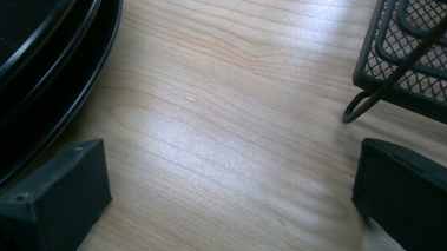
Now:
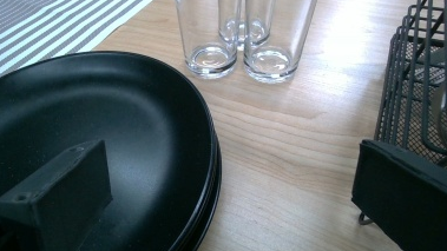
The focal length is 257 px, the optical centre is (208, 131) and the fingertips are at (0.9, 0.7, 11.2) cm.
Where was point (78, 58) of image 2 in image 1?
out of view
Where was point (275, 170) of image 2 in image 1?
[222, 49]
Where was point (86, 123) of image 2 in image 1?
out of view
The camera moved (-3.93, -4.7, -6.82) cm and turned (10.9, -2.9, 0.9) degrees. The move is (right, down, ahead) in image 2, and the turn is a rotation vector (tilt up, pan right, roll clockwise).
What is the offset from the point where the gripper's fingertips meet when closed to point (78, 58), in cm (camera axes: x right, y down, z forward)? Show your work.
Same point in image 1: out of view, so can't triangulate
Depth ~ 23.4 cm
Right of the camera ~ -12.0 cm
Down from the camera ~ -6.8 cm
Offset = (right, down, depth) - fingertips = (-12.0, -6.8, 23.4) - (0.9, 0.7, 11.2) = (-12.9, -7.5, 12.2) cm
Would closing now pinch that exact spot? no
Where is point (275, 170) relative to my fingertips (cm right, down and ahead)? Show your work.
Same point in image 1: (222, 49)
Lens distortion: small
Without the rotation = (222, 49) rotated by (-10.9, 2.9, -0.9) degrees = (233, 100)
Shift in y = 100 - 170 = -70 px
Pixels from centre = 100 - 131 = -31 px
Depth = (focal length * move down - pixels from centre * move ahead) / shift = (257 * (-4.7) - (-31) * (-6.82)) / (-70) = (-1207.9 - 211.42) / (-70) = -1419.32 / (-70) = 20.3 cm
Right of the camera = (x - centre x) * depth / focal length = (275 - 208) * 20.3 / 257 = 5.3 cm
Down from the camera = (y - centre y) * depth / focal length = (170 - 131) * 20.3 / 257 = 3.1 cm
Offset = (right, down, depth) - fingertips = (5.3, 3.1, 20.3) - (0.9, 0.7, 11.2) = (4.4, 2.4, 9.1) cm
Would closing now pinch that exact spot? no
